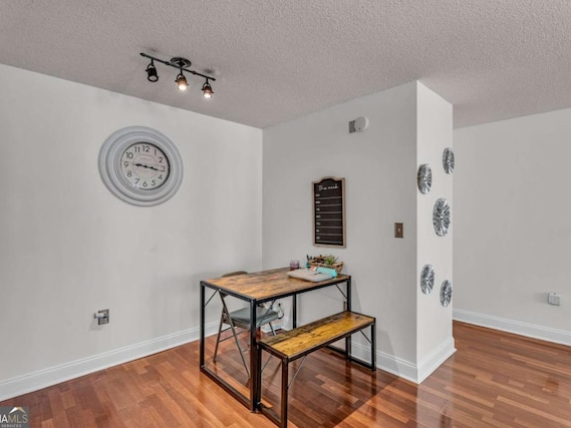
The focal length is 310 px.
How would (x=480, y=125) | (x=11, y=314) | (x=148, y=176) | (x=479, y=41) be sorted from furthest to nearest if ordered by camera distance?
(x=480, y=125) > (x=148, y=176) > (x=11, y=314) > (x=479, y=41)

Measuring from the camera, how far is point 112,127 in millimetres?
2747

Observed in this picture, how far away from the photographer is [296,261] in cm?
334

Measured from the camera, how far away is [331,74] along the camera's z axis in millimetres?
2370

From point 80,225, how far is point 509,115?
14.3ft

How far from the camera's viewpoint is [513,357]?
2.83 meters

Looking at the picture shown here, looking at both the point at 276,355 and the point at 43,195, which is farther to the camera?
the point at 43,195

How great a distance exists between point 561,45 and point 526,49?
19cm

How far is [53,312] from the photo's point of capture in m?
2.45

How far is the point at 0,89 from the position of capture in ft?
7.36

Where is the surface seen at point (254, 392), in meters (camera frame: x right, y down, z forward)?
(-0.21, 1.22, 2.09)

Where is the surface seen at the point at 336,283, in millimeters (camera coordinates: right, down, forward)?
(462, 623, 2751)

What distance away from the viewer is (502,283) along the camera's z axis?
3.52 metres

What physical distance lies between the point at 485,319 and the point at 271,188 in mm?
2992

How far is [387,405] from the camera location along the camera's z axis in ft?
6.98

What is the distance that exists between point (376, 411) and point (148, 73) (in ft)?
9.56

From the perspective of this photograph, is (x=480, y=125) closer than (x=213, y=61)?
No

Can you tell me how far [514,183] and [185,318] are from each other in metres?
3.90

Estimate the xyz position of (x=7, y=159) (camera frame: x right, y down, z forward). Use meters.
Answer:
(-2.06, -0.40, 2.27)

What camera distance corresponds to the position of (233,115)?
3376 mm

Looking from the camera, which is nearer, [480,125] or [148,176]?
[148,176]

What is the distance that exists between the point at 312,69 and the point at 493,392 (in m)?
2.76

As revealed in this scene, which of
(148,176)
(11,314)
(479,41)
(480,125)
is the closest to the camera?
(479,41)
